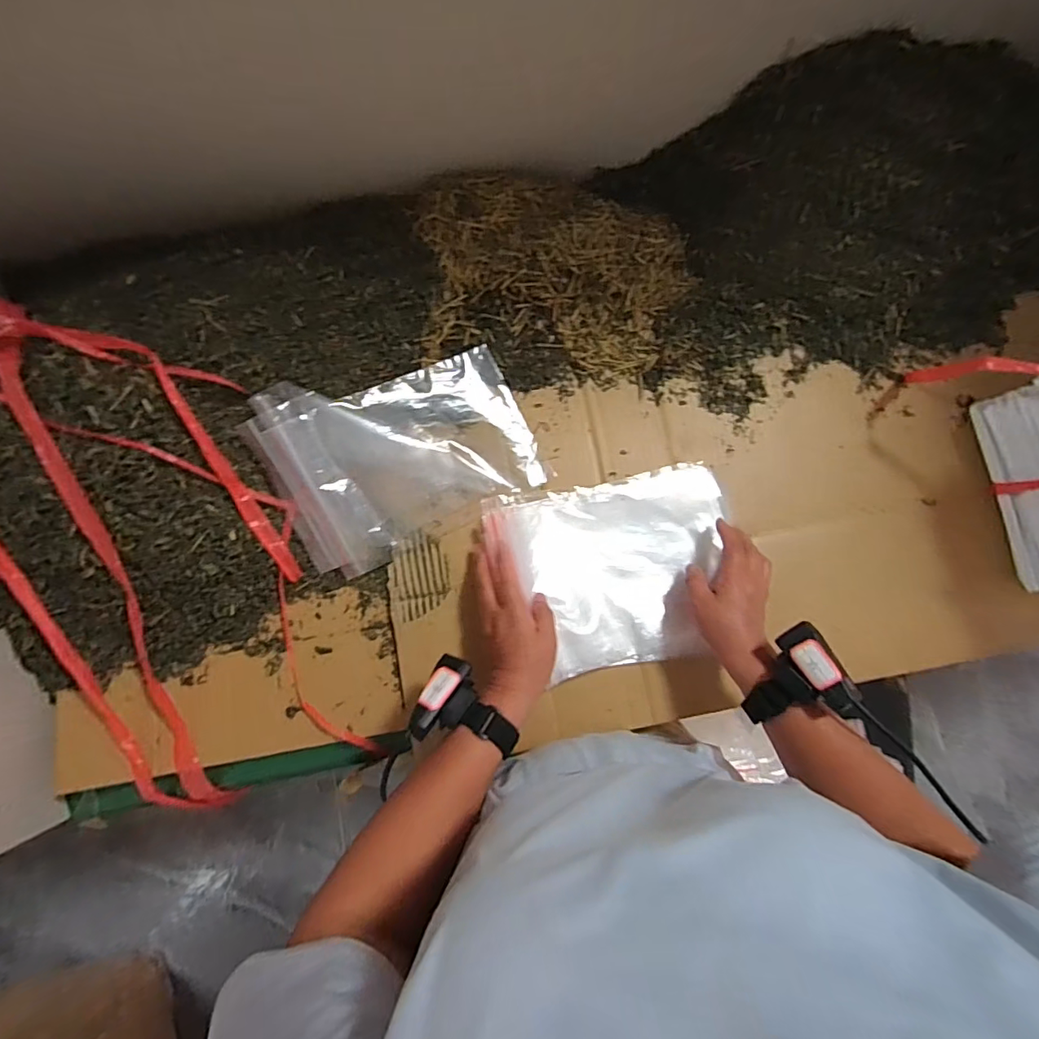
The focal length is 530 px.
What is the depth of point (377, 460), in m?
0.506
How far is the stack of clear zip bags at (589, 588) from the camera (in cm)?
55.9
